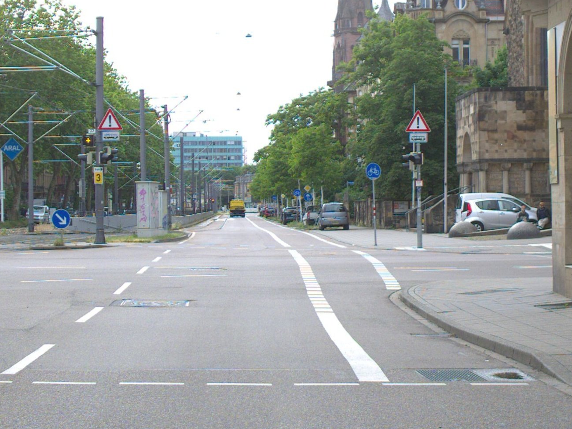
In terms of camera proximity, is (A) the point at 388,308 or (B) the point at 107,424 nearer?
(B) the point at 107,424

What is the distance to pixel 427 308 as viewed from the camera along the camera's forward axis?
72.6ft

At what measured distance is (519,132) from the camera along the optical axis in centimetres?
7217

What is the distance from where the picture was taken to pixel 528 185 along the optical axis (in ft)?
238

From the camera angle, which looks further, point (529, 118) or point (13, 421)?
point (529, 118)

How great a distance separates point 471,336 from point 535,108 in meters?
55.5

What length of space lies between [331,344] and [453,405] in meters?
5.54

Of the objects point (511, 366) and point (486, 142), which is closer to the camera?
point (511, 366)

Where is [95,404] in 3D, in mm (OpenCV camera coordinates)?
(-1388, 1373, 10953)

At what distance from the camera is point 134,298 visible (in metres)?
23.4

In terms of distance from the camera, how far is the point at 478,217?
6439 cm

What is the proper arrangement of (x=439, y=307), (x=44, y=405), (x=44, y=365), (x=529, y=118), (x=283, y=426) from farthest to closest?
(x=529, y=118) → (x=439, y=307) → (x=44, y=365) → (x=44, y=405) → (x=283, y=426)

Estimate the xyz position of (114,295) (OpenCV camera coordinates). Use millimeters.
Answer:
(-2764, 1298, 24220)

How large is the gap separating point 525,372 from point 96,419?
460 cm

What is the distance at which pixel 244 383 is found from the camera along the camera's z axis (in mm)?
12445

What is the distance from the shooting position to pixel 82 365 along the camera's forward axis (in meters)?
13.7

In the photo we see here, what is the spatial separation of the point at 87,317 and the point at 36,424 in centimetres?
957

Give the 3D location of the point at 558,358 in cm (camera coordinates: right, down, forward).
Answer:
(244, 128, 1358)

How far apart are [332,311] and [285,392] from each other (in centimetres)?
983

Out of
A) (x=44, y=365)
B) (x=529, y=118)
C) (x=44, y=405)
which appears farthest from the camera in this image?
(x=529, y=118)

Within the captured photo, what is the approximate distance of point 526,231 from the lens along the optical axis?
5524 cm

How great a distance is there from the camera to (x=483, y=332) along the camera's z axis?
17424 mm

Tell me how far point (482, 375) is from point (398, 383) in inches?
41.1
